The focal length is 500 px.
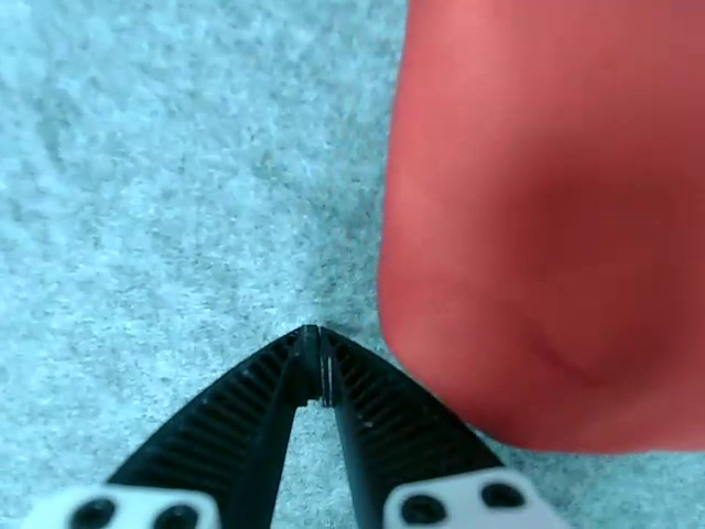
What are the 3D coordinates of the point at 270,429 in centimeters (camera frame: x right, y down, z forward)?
(-1.3, 3.3, 9.7)

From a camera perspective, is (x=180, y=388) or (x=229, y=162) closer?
(x=229, y=162)

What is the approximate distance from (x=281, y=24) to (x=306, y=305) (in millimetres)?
65

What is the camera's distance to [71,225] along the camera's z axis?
119 millimetres

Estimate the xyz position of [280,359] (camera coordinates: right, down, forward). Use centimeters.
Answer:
(-1.4, 2.3, 11.6)

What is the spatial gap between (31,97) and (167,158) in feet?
0.098

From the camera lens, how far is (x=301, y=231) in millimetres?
119

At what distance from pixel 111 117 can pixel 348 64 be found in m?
0.052

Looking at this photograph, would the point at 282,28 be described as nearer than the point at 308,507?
Yes

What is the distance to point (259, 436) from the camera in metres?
0.091

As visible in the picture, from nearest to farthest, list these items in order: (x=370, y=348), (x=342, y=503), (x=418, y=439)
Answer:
(x=418, y=439)
(x=370, y=348)
(x=342, y=503)

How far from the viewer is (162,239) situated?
12.1cm

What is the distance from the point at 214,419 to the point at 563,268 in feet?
0.272

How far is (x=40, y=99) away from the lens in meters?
0.107

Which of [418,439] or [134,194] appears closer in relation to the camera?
[418,439]

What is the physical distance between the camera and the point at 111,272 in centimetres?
12.5

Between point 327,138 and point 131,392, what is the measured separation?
0.296 ft

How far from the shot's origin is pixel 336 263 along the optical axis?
0.123 metres

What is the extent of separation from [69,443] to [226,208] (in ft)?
0.298

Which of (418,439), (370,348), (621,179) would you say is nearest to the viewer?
(418,439)

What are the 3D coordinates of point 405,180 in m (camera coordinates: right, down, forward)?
(0.015, -0.018, 0.114)

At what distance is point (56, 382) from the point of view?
0.139 metres

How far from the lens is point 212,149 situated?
0.111 meters
